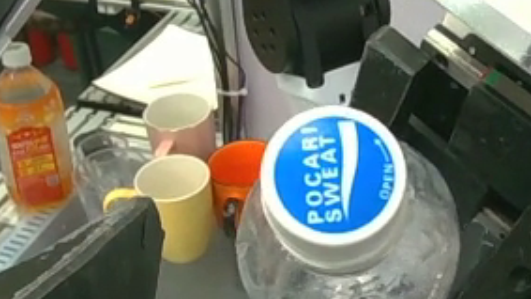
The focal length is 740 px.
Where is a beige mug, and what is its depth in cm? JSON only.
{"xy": [175, 179], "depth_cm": 81.9}
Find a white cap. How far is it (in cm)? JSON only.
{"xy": [333, 170], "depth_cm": 14.6}
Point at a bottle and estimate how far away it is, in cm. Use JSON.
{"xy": [32, 141], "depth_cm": 84.8}
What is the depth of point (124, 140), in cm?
97.1
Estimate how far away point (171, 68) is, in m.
1.157
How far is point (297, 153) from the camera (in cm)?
14.7
